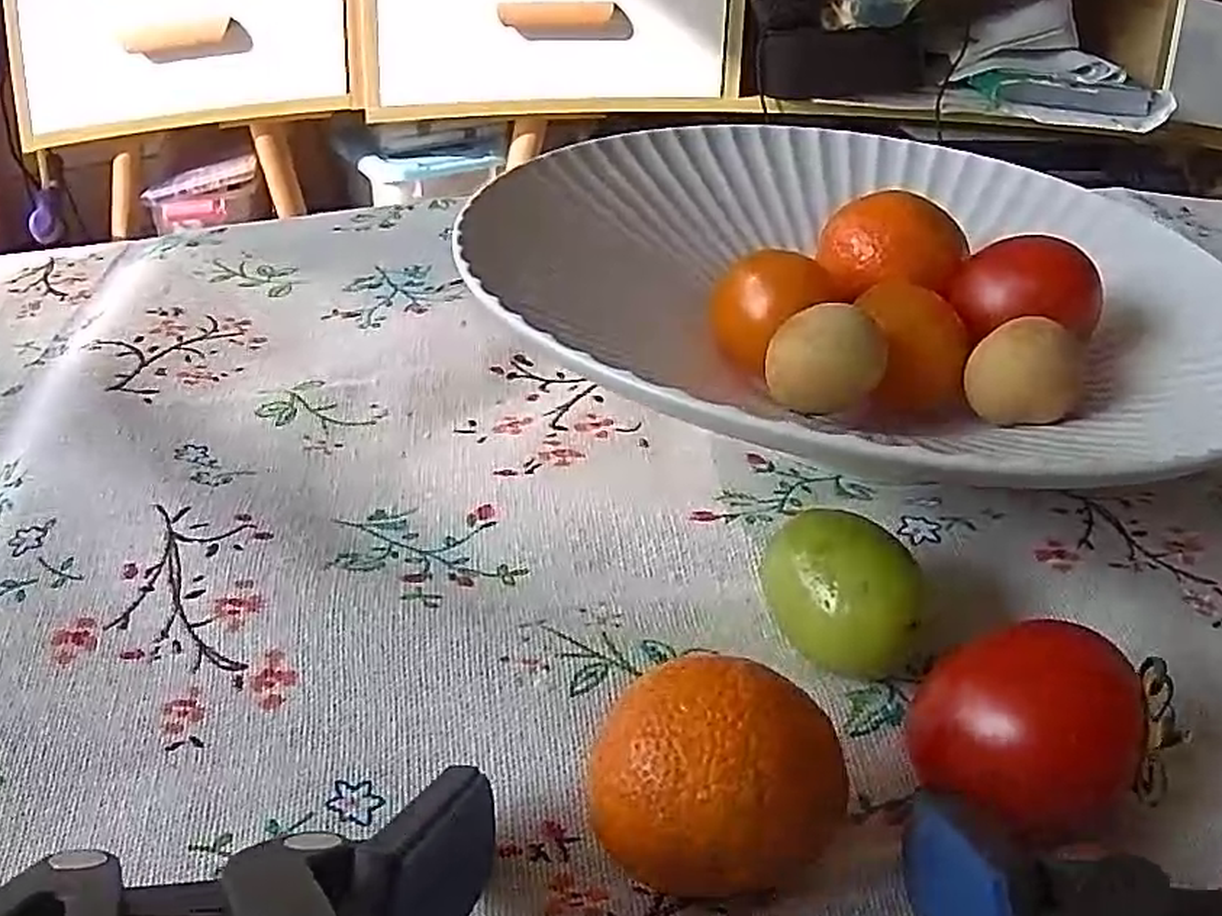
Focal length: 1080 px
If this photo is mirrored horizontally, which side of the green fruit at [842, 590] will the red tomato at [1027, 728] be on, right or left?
left

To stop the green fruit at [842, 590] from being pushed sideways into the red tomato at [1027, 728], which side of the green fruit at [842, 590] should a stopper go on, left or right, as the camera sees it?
right

